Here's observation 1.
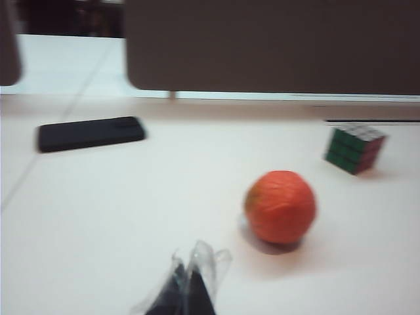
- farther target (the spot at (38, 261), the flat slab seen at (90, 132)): the flat slab seen at (90, 132)
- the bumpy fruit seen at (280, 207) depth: 27.9 centimeters
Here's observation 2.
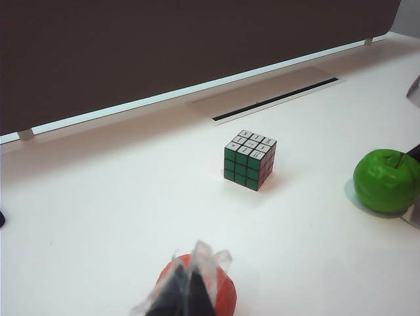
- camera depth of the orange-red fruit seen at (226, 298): 24.9 centimeters
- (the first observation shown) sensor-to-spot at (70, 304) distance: 24.3 centimeters
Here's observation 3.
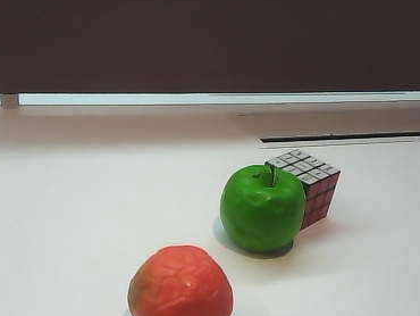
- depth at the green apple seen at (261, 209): 44.9 centimeters
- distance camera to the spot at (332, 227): 54.4 centimeters
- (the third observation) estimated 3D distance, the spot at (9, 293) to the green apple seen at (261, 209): 21.8 centimeters
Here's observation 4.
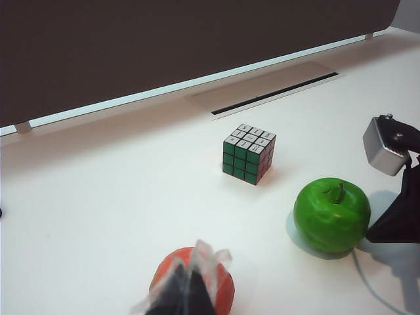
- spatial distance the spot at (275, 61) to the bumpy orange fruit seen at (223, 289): 69.0 centimeters
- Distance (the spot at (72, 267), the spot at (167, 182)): 16.1 centimeters
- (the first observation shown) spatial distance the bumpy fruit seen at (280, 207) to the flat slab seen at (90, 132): 34.4 centimeters
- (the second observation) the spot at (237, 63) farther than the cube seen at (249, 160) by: 29.6 centimeters
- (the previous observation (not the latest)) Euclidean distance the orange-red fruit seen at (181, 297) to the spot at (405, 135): 58.5 centimeters
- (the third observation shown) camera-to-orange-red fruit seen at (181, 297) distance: 32.9 centimeters
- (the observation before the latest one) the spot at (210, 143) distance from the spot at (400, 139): 30.2 centimeters
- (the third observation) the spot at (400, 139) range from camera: 78.6 centimeters
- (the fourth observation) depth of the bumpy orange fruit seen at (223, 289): 24.7 centimeters
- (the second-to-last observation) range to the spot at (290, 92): 83.8 centimeters
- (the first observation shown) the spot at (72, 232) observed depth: 31.1 centimeters
